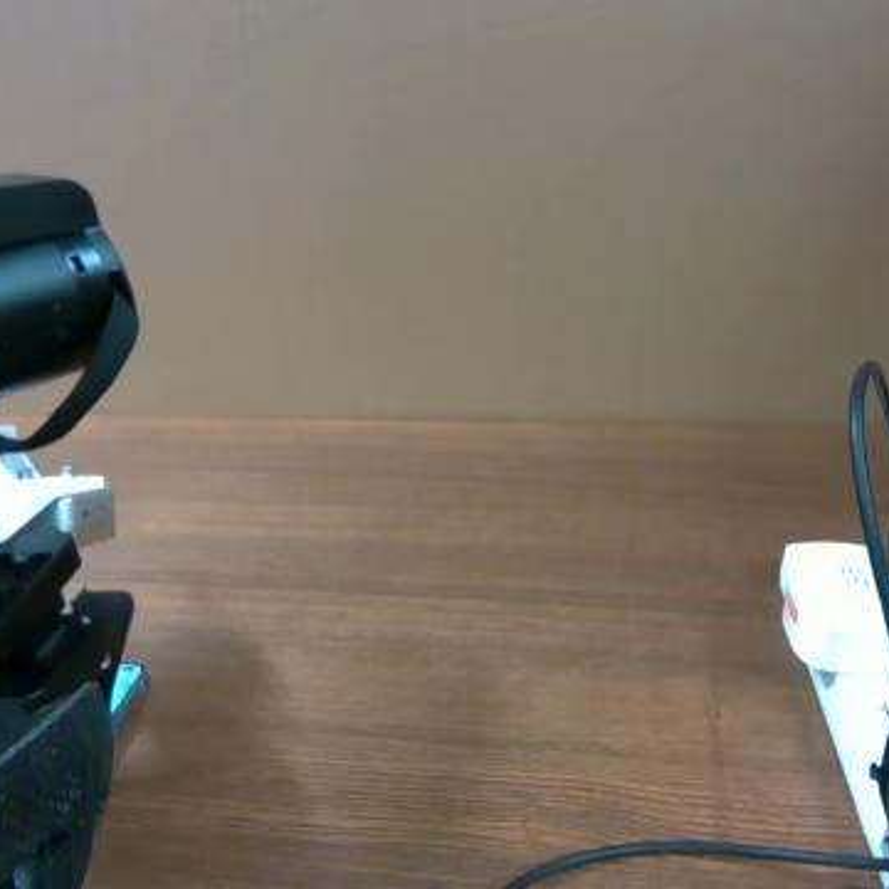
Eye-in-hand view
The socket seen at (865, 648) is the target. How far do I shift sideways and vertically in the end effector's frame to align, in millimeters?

149 millimeters right, then 142 millimeters down.

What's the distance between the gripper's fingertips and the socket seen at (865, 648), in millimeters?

Roughly 281 millimeters.

